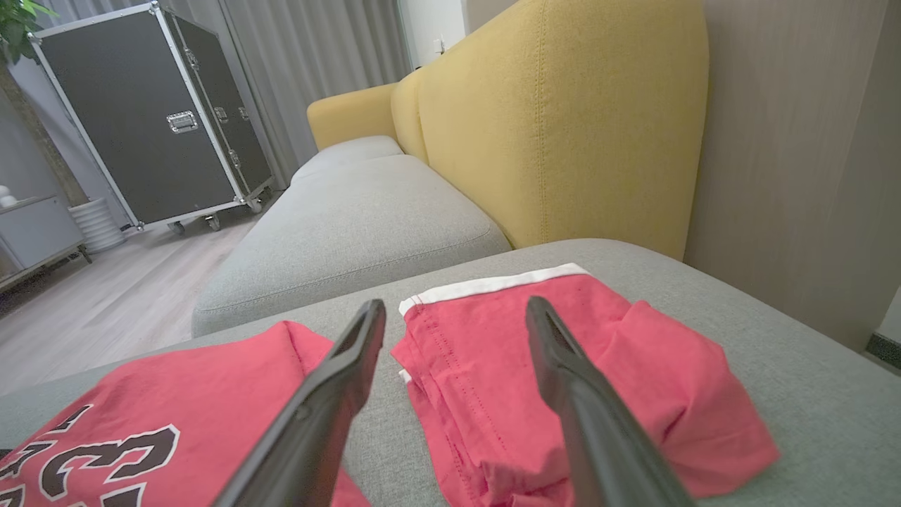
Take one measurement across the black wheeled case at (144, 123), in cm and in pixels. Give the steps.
Actual size ≈ 107.6 cm
Edge pixels: (90, 148), (235, 83)
Apparent size = √((235 − 90)² + (148 − 83)²) = 159 px
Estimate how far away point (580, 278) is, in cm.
26.8
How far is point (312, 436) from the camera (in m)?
0.07
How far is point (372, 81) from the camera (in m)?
3.13
